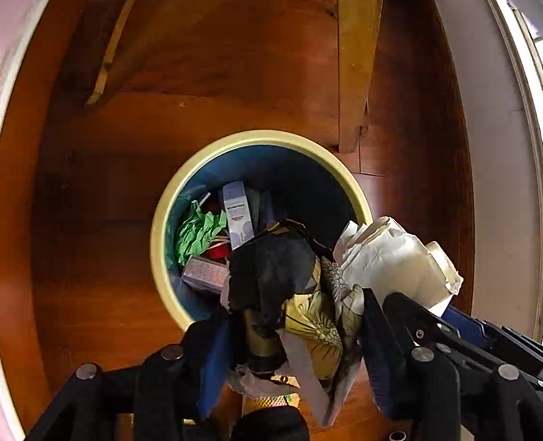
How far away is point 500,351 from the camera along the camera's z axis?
0.404 feet

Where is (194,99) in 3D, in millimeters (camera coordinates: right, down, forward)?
(-140, -215, 495)

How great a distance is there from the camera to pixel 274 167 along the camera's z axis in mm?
364

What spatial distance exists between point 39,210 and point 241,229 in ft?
1.162

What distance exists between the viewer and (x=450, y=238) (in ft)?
2.247

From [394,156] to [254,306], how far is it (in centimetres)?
65.1

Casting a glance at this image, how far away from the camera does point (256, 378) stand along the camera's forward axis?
0.116m

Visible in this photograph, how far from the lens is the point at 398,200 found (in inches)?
25.73

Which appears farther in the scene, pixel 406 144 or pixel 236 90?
pixel 406 144

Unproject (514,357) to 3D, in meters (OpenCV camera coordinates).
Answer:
(0.136, 0.079, 0.115)

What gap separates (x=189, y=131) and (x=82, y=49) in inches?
11.28

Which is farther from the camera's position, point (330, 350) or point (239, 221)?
point (239, 221)

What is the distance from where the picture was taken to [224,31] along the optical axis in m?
0.515

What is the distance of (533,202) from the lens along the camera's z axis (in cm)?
44.7

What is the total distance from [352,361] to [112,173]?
47.3 centimetres

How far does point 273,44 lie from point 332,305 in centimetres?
59.9

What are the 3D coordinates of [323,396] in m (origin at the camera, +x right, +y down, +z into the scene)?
(0.019, 0.068, 0.100)

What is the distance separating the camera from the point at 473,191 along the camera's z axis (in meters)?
0.629

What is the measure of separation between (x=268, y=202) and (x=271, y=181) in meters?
0.032

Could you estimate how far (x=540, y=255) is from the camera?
42.7 centimetres

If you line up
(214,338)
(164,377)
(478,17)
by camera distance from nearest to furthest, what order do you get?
(164,377)
(214,338)
(478,17)

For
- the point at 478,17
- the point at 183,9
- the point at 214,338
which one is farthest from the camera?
the point at 478,17

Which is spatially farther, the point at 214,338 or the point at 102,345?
the point at 102,345
